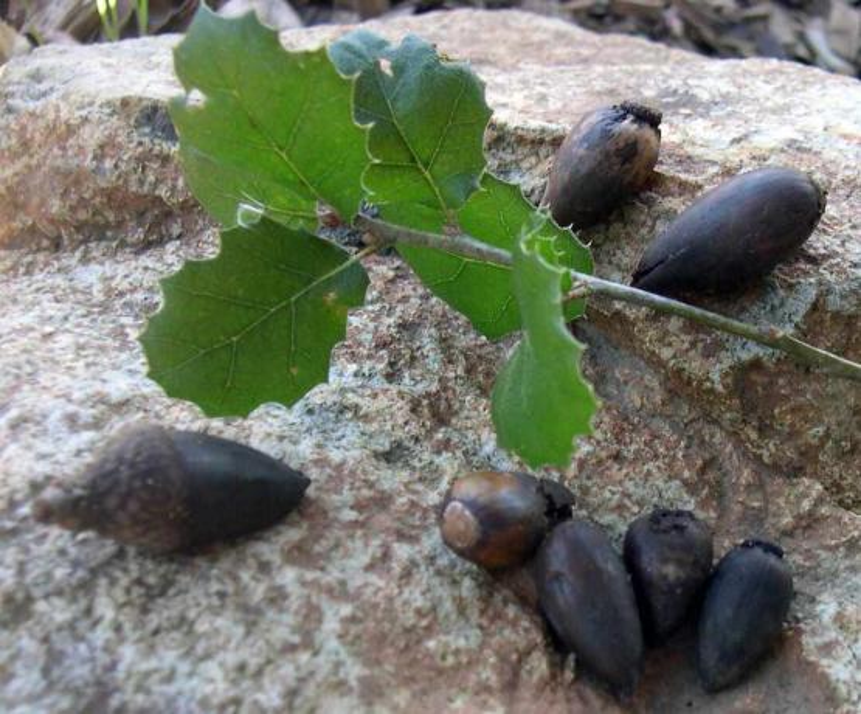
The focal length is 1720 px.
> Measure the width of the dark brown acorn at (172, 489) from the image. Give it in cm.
The width across the dark brown acorn at (172, 489) works out to 1.5 cm.
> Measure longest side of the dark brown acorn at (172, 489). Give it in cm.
The span of the dark brown acorn at (172, 489) along its longest direction is 3.5 cm.
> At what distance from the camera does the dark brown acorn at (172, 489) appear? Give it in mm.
The z-distance from the camera to the dark brown acorn at (172, 489) is 218 mm.
